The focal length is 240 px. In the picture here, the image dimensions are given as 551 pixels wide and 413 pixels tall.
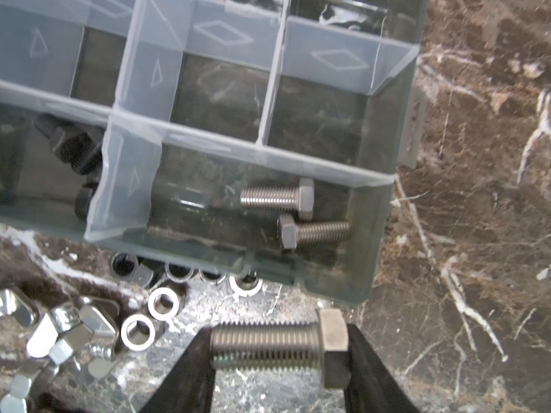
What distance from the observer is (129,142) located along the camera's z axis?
132 millimetres

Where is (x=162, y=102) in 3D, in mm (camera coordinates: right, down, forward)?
(-74, -65, 157)

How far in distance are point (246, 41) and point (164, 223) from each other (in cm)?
12.7

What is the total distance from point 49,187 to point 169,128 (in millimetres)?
126

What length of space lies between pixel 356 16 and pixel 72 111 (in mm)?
198

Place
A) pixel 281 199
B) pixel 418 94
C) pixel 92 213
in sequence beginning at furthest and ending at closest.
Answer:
1. pixel 418 94
2. pixel 281 199
3. pixel 92 213

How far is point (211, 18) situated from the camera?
13.1 centimetres

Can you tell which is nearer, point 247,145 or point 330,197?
point 247,145

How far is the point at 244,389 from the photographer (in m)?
0.177

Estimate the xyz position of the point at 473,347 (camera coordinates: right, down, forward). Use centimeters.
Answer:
(15.0, 10.0, 17.9)

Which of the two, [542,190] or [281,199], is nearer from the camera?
[281,199]

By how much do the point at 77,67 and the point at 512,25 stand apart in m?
0.328

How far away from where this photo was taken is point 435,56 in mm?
178

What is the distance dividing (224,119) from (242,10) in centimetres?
6.8

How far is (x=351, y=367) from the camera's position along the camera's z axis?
0.082m

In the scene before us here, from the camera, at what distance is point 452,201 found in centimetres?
17.8

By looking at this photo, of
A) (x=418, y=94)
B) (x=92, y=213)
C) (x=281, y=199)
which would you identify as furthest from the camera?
(x=418, y=94)

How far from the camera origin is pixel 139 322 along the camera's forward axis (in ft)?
0.558

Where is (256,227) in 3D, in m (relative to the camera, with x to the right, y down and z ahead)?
(-0.013, 0.014, 0.176)

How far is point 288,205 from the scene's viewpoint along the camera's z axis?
0.518 feet

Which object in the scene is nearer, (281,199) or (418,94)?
(281,199)

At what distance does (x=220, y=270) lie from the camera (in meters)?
0.127
